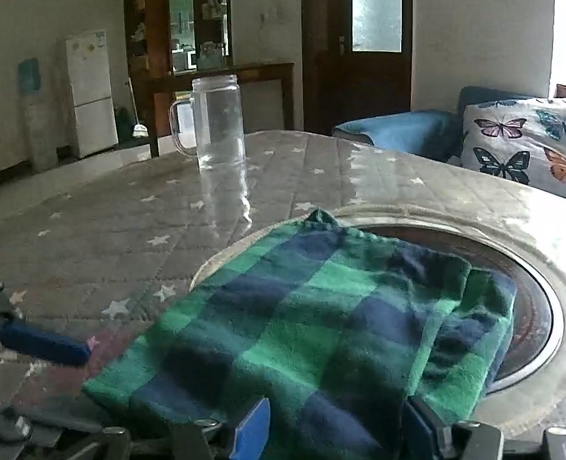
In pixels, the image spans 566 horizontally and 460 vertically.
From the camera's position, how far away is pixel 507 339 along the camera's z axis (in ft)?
0.70

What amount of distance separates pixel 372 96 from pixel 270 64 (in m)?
0.74

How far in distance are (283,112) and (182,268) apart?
9.317 feet

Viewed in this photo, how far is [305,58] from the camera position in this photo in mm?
2766

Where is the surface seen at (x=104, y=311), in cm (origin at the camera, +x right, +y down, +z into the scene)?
(-14.5, 5.9, 31.3)

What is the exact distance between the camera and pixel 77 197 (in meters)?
0.62

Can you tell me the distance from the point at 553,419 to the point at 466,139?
62.84 inches

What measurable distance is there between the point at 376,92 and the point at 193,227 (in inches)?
97.91

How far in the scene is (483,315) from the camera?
0.721 feet

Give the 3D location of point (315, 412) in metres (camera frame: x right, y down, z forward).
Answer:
(0.013, 0.075, 0.163)

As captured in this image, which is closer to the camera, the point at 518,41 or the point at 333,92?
the point at 518,41

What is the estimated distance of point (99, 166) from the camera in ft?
13.03

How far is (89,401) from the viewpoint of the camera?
0.21m

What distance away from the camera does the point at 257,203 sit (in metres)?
0.50

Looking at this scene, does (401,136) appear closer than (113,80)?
Yes

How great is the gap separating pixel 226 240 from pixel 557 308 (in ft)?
1.00

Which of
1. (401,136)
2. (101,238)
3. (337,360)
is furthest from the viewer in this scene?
(401,136)

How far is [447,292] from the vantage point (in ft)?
0.83

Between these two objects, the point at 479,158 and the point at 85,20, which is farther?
the point at 85,20

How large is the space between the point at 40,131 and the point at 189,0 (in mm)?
2195

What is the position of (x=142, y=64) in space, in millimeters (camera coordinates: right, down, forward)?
(-1718, -2046, 4634)

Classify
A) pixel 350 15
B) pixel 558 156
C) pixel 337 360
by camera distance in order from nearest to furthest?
pixel 337 360 → pixel 558 156 → pixel 350 15

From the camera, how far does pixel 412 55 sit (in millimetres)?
2145
